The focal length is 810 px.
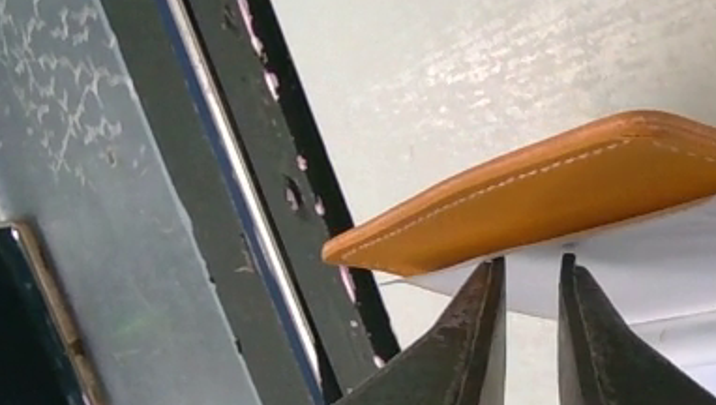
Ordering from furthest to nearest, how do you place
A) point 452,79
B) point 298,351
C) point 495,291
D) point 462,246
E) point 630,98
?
point 298,351 > point 452,79 > point 630,98 > point 462,246 > point 495,291

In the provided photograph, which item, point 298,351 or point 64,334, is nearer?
point 298,351

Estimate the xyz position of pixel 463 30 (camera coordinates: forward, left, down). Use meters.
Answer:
(0.218, -0.029, -0.046)

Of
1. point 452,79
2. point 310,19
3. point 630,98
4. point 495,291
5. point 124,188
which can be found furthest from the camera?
point 124,188

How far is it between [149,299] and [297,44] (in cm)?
25.8

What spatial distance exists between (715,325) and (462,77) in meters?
0.10

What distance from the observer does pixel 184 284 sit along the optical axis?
17.61 inches

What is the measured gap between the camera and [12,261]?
0.71 meters

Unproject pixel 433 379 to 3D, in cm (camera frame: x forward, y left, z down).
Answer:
(9.1, -0.9, 2.0)

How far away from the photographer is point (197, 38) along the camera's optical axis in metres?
0.35

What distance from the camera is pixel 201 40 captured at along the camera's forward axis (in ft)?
1.14

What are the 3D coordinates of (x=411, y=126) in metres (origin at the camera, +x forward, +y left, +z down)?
(0.252, -0.017, -0.023)

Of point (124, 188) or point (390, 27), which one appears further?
point (124, 188)

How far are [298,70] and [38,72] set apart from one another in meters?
0.28

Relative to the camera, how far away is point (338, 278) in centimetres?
31.8

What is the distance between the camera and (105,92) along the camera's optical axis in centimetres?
44.1

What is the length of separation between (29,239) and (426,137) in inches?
19.27

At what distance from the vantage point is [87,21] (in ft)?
1.39

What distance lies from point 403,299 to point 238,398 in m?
0.18

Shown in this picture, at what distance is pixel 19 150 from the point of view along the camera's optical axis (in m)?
0.61

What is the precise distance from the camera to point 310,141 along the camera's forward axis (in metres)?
0.31

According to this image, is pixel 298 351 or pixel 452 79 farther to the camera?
pixel 298 351

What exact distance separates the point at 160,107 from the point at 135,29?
3.5 centimetres
